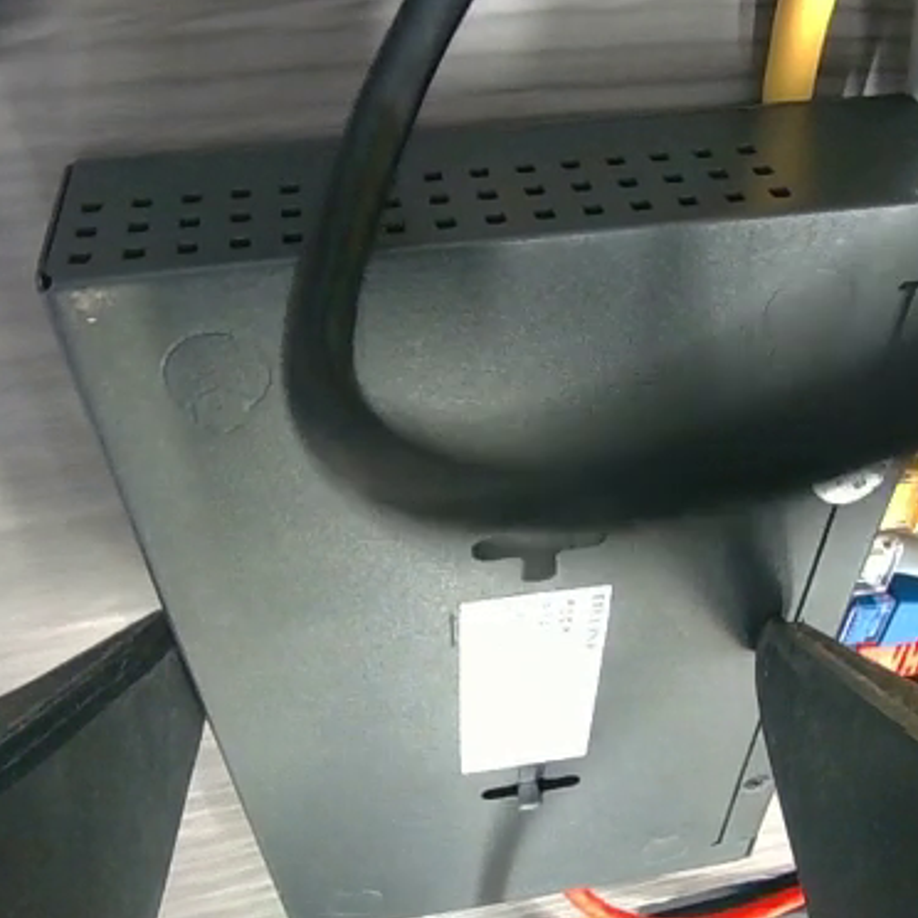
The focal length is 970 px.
Q: Let me know the depth of the white label at pixel <531, 650>. Answer in inches.
A: roughly 5.6 in
Q: To get my fingers lined up with the white label at pixel <531, 650>, which way and how far do I move sideways? Answer in inches.
A: right: 0.3 in
